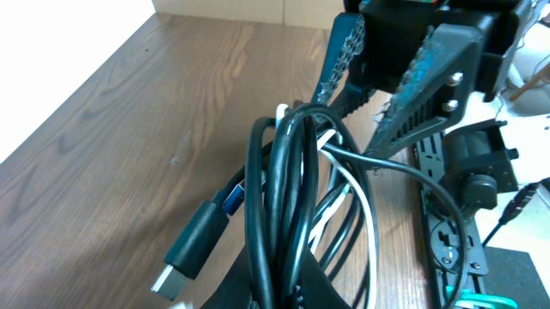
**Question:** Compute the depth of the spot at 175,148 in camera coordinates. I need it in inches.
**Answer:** 20.8 in

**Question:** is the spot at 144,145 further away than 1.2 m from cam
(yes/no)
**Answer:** No

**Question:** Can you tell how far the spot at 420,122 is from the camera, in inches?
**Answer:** 6.8 in

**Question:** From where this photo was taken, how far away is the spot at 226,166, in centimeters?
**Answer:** 50.1 cm

